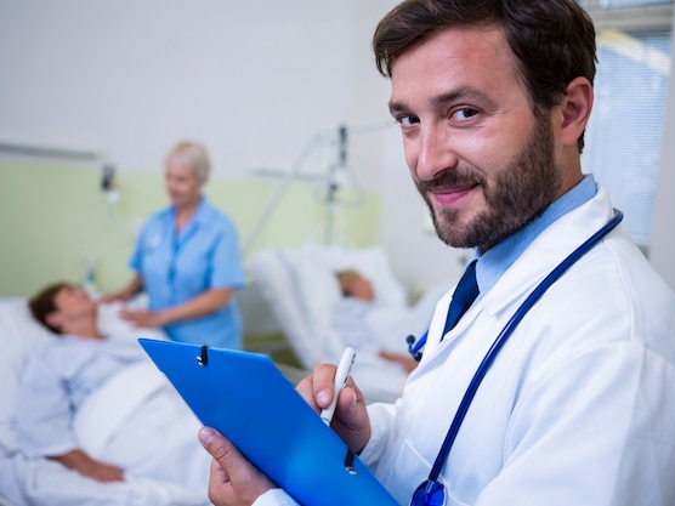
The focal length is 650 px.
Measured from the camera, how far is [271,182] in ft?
11.5

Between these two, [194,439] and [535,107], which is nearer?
[535,107]

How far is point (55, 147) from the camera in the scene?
8.41 ft

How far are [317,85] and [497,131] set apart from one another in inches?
117

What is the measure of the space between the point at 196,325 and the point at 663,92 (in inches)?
72.4

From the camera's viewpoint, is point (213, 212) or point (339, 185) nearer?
point (213, 212)

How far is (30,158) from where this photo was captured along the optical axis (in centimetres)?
254

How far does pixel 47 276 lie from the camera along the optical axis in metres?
2.65

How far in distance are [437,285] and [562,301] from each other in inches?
86.6

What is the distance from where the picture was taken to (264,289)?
2.93 m

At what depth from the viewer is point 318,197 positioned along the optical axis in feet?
12.1

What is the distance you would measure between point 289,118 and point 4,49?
150cm

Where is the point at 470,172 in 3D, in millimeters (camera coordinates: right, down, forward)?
(168, -101, 817)

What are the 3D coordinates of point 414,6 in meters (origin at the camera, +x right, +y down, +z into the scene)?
(0.10, -0.32, 0.84)

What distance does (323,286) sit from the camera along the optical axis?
3.01 meters

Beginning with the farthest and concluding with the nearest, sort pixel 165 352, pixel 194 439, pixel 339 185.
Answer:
pixel 339 185
pixel 194 439
pixel 165 352

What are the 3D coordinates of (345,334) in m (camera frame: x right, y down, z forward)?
(0.04, 0.37, 2.96)

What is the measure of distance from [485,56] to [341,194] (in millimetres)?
3042

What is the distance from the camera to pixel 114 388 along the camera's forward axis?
6.37 ft

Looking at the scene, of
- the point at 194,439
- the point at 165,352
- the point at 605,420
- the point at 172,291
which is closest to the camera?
the point at 605,420

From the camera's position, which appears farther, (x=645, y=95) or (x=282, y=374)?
(x=645, y=95)

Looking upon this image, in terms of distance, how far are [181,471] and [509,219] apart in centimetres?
128

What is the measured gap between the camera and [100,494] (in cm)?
159
